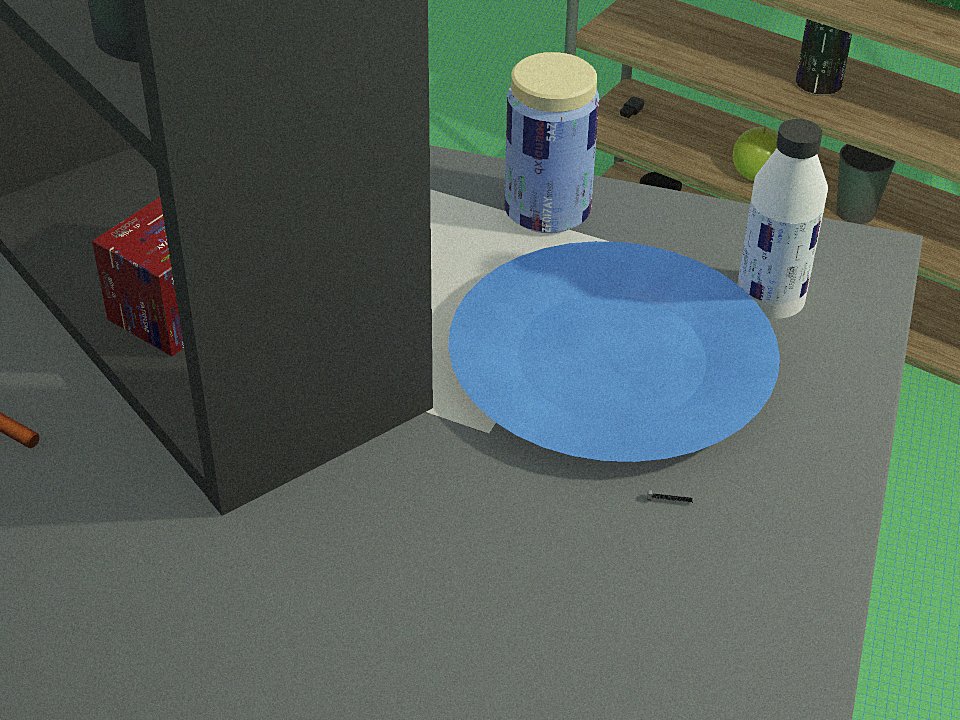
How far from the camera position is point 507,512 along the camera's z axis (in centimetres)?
99.5

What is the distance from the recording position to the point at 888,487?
2092 mm

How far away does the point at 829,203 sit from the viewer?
7.447ft

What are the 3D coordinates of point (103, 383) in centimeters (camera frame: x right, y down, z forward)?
(-26.6, 1.7, 108.1)

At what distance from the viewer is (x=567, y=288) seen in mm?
1152

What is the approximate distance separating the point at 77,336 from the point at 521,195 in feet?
1.155

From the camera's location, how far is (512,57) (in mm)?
2905

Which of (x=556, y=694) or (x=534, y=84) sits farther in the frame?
(x=534, y=84)

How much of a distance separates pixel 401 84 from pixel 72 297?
0.370 m

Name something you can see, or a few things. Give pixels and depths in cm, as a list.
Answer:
- bottle (784, 222): 108.2 cm
- plate (614, 351): 110.5 cm

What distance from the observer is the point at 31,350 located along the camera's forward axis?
3.626 ft

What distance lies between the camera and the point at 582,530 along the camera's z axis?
0.984 metres

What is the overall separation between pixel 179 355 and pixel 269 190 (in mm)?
254

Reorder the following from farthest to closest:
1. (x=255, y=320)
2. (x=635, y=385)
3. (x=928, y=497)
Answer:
(x=928, y=497) > (x=635, y=385) > (x=255, y=320)

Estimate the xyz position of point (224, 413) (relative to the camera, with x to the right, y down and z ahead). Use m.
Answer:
(-0.156, 0.033, 0.937)

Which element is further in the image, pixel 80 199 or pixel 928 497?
pixel 928 497

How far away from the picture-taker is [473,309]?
1122mm

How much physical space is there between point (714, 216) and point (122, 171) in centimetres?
47.9
